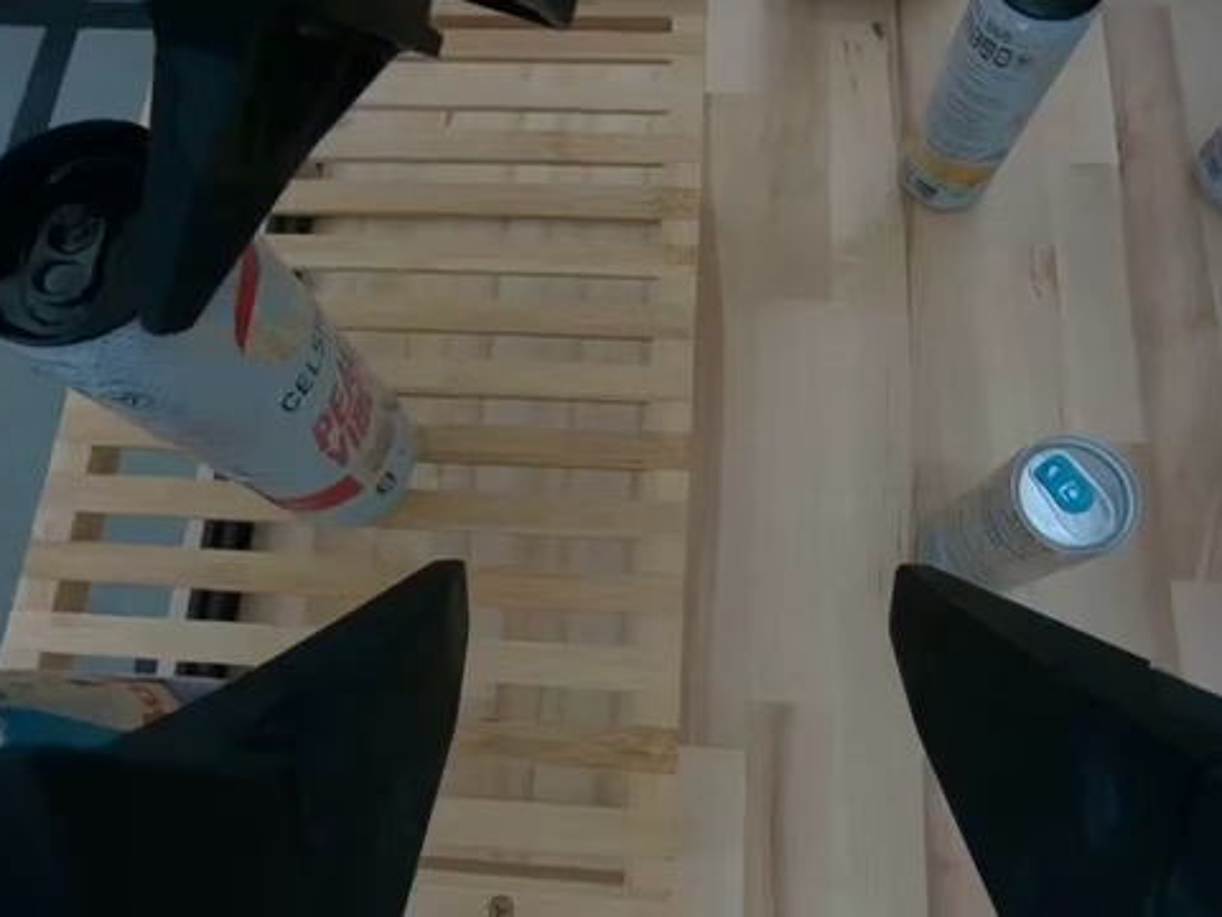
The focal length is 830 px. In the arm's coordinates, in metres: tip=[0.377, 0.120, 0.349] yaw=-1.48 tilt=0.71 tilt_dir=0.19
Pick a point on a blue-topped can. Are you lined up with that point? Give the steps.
Blue-topped can: pixel (1055, 510)
Going straight down, the gripper lands at: (707, 733)
Offset right in the image ≈ 0.146 m
Offset up in the image ≈ 0.079 m
Image right, in the arm's axes = (cos(yaw), sin(yaw)) = (cos(-1.48), sin(-1.48)) = (0.091, -0.996)
Image up, in the arm's axes = (-sin(yaw), cos(yaw)) = (0.996, 0.091)
Move = offset right * image right + offset up * image up = 0.146 * (0.091, -0.996) + 0.079 * (0.996, 0.091) = (0.092, -0.138) m
Target = tip + move = (0.377, 0.120) + (0.092, -0.138) = (0.469, -0.018) m
Distance to move = sqrt(0.092^2 + (-0.138)^2) = 0.166 m
Lined up (within 0.02 m)? 0.166 >= 0.02, so no
